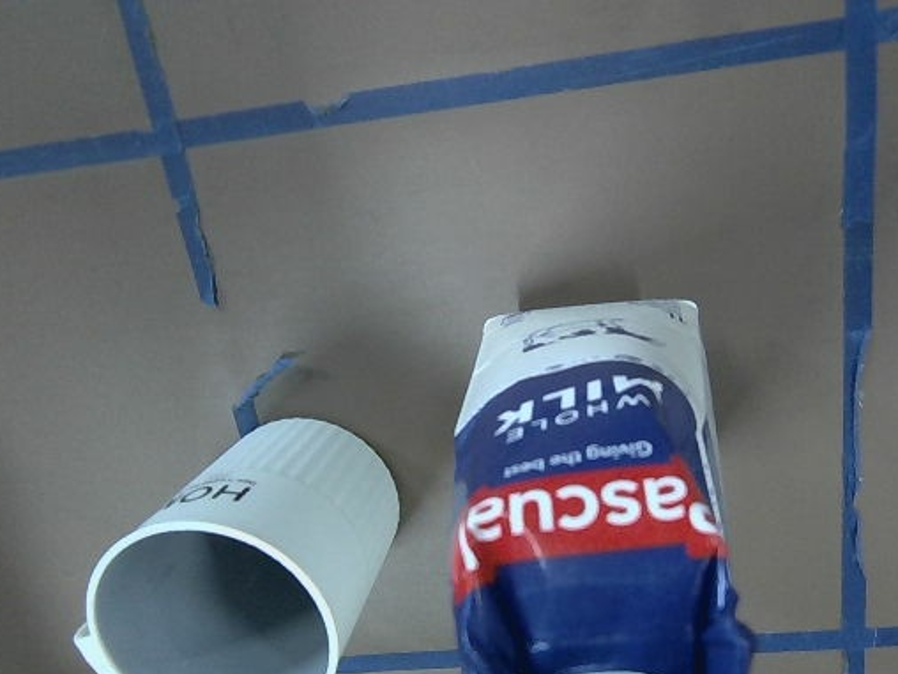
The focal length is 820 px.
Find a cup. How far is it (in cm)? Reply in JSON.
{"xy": [223, 605], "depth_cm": 32.8}
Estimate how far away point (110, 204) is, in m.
0.314
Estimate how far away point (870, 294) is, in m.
0.299
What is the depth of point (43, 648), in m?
0.402
